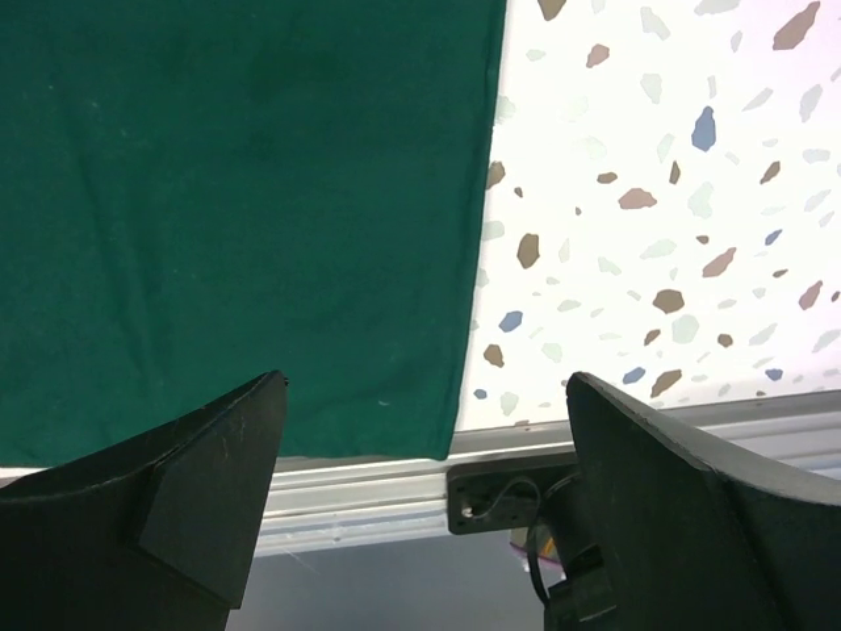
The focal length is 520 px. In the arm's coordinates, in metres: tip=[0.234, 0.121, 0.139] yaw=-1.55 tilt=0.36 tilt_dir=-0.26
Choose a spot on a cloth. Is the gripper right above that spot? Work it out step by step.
Cloth: at (243, 180)
Going straight down, the gripper lands at: (402, 229)
Gap right in the picture: about -0.072 m
Gap up in the picture: about 0.028 m
Picture right, in the arm's axes = (cos(yaw), sin(yaw)) = (cos(-1.55), sin(-1.55)) = (0.021, -1.000)
Picture up, in the arm's axes = (-sin(yaw), cos(yaw)) = (1.000, 0.021)
Move = gap right * picture right + gap up * picture up = -0.072 * (0.021, -1.000) + 0.028 * (1.000, 0.021) = (0.026, 0.073) m
Goal = tip + move = (0.234, 0.121) + (0.026, 0.073) = (0.260, 0.194) m
Distance to move = sqrt(0.026^2 + 0.073^2) = 0.077 m
Lined up (within 0.02 m)? 0.077 >= 0.02, so no
